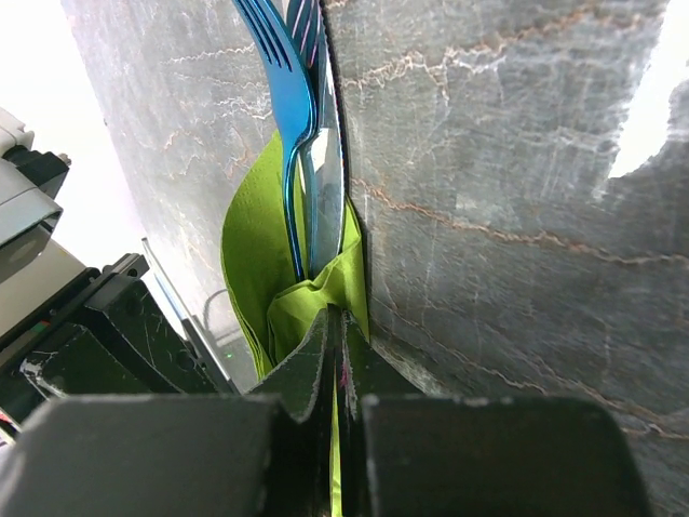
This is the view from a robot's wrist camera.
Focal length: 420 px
Q: Give a pixel on a napkin, and its distance along the optical axis in millimetres.
A: x=318, y=295, 141 mm
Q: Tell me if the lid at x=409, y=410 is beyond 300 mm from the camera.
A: This photo doesn't show any lid.
Q: How far is the spot at pixel x=270, y=276 located from the spot at pixel x=376, y=225? Reply in plain English.
A: About 58 mm apart.
Q: Where in the image can you see a bright blue fork?
A: x=281, y=96
